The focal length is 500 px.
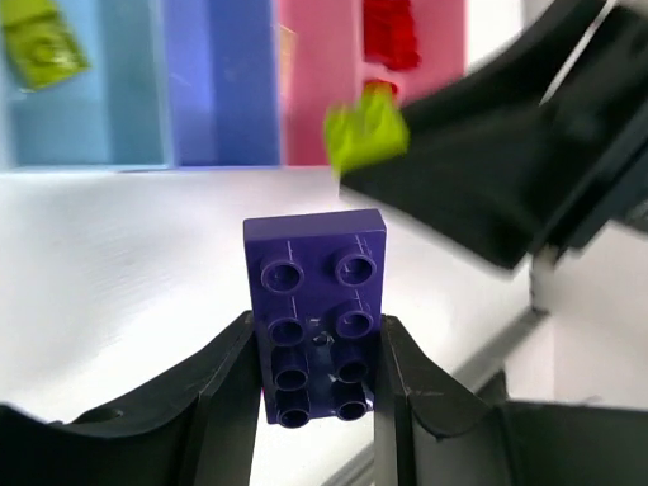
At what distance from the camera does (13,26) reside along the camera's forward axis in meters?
0.247

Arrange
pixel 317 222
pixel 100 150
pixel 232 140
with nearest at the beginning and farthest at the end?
pixel 317 222 → pixel 100 150 → pixel 232 140

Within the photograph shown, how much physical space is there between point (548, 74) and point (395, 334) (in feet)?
0.504

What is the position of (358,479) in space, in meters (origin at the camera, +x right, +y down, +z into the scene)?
(0.036, 0.247, 0.506)

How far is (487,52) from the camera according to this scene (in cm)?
62.3

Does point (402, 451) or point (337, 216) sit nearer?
point (402, 451)

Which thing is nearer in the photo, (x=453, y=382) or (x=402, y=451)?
(x=402, y=451)

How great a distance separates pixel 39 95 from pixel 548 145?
0.841ft

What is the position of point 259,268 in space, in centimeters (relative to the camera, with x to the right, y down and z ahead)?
(-1.4, 0.6, 11.1)

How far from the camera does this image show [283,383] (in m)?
0.127

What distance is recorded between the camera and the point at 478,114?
0.712ft

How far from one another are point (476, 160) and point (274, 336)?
110mm

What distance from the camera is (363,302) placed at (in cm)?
11.8

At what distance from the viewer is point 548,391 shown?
860 mm

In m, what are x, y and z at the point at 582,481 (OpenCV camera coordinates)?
(0.016, 0.015, 0.030)

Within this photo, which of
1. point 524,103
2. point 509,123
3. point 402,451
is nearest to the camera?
point 402,451

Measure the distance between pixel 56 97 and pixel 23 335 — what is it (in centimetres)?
13.4

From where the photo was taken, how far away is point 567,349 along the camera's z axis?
834 millimetres

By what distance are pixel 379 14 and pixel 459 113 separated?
0.877ft

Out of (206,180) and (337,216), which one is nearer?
(337,216)

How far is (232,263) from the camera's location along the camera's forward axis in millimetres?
375

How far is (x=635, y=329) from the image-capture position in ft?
2.453

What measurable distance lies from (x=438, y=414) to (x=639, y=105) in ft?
0.466
